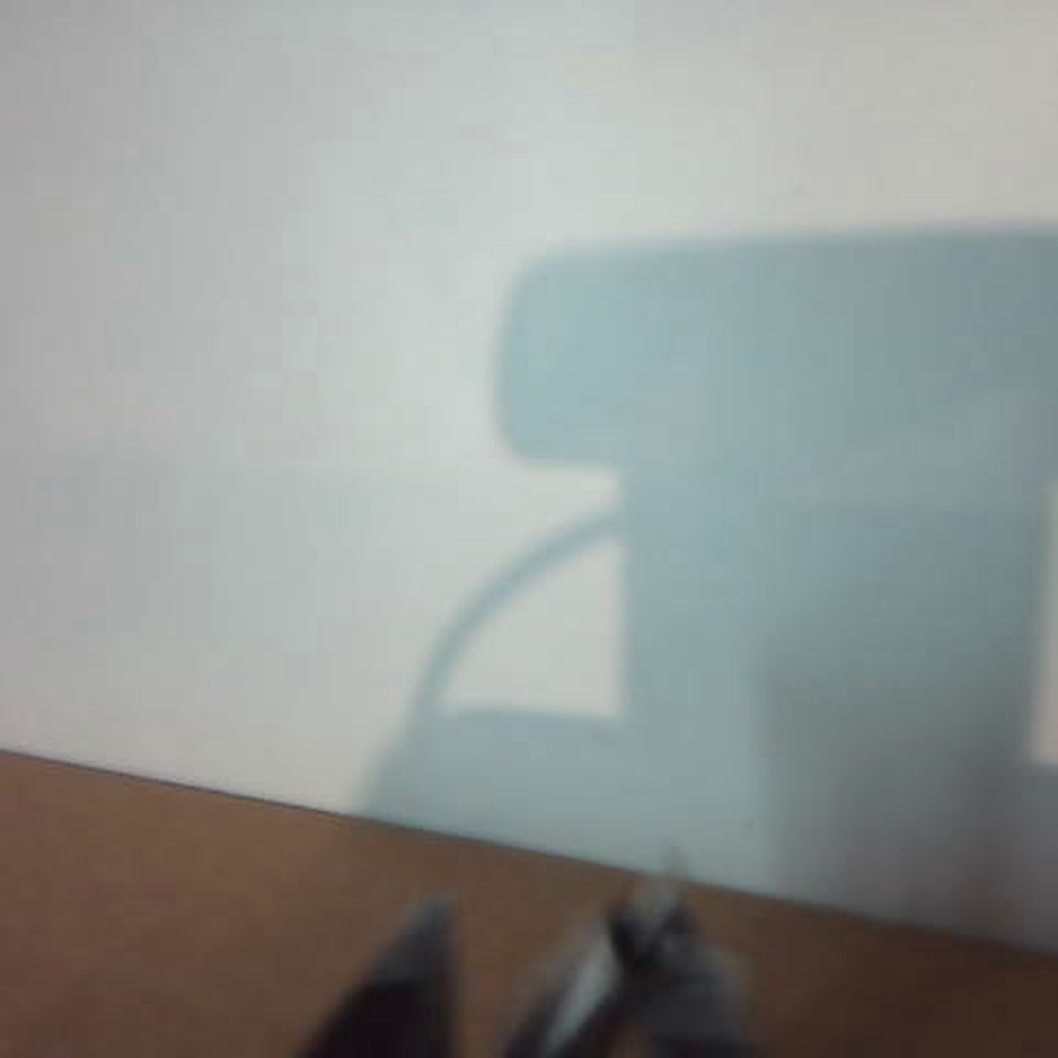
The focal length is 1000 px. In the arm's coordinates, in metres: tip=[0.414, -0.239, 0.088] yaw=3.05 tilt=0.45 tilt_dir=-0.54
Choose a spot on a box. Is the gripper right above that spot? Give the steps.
Box: at (150, 904)
Spot straight below the gripper: (739, 700)
Gap right in the image ≈ -0.079 m
Gap up in the image ≈ -0.035 m
Image right, in the arm's axes = (cos(yaw), sin(yaw)) = (cos(3.05), sin(3.05)) = (-0.996, 0.091)
Image up, in the arm's axes = (-sin(yaw), cos(yaw)) = (-0.091, -0.996)
Move = gap right * image right + gap up * image up = -0.079 * (-0.996, 0.091) + (-0.035) * (-0.091, -0.996) = (0.082, 0.028) m
Goal = tip + move = (0.414, -0.239) + (0.082, 0.028) = (0.496, -0.211) m
Length of the move = sqrt(0.082^2 + 0.028^2) = 0.087 m
Lined up (within 0.02 m)? 0.087 >= 0.02, so no
